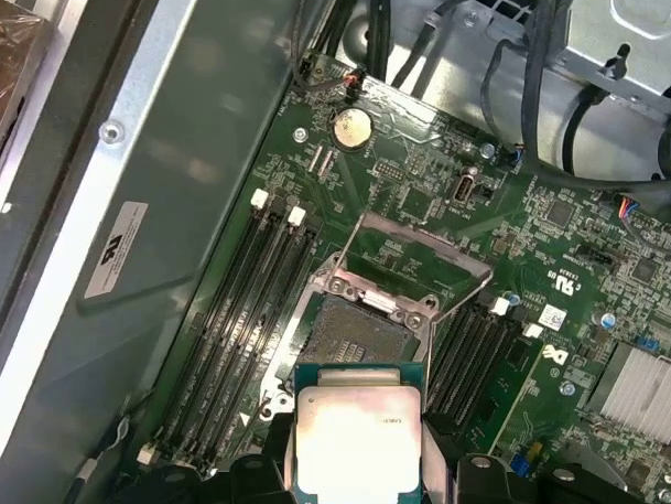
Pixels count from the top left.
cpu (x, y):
(357,439)
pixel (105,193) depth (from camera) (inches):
3.5
